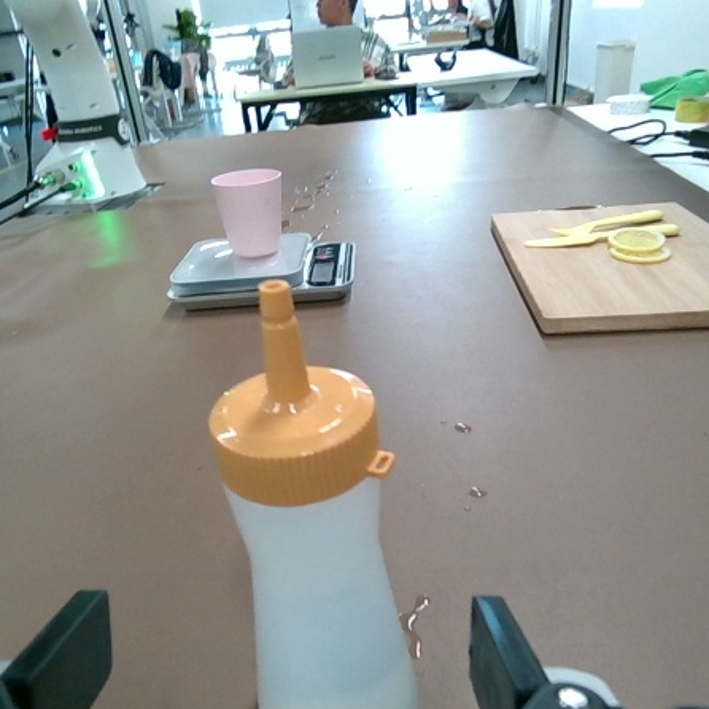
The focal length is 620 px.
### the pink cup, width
6.5 cm

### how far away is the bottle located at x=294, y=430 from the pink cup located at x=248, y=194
51.4 cm

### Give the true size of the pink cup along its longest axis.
10.1 cm

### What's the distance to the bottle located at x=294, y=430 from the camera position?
18.0 cm

